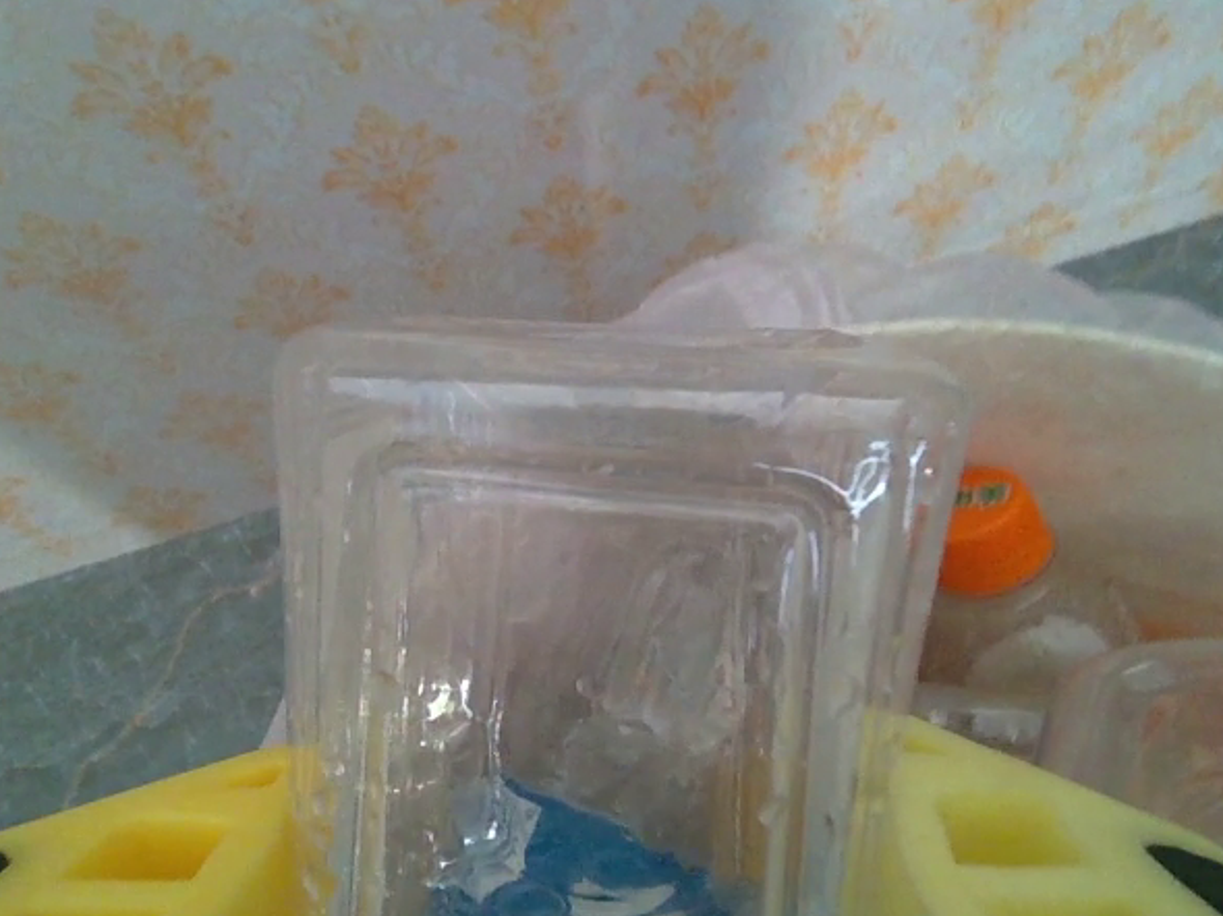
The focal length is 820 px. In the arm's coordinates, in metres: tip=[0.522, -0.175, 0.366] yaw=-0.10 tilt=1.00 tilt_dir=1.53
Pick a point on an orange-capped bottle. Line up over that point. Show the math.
Orange-capped bottle: at (1018, 616)
Spot straight below the gripper: (650, 899)
Error right in the image: about 0.100 m
Error up in the image: about 0.050 m
Image right, in the arm's axes = (cos(yaw), sin(yaw)) = (cos(-0.10), sin(-0.10)) = (0.995, -0.100)
Image up, in the arm's axes = (-sin(yaw), cos(yaw)) = (0.100, 0.995)
Move = error right * image right + error up * image up = 0.100 * (0.995, -0.100) + 0.050 * (0.100, 0.995) = (0.105, 0.040) m
New position = tip + move = (0.522, -0.175) + (0.105, 0.040) = (0.627, -0.135) m
Length of the move = sqrt(0.105^2 + 0.040^2) = 0.112 m
Lined up to begin with (within 0.02 m)? 0.112 >= 0.02, so no
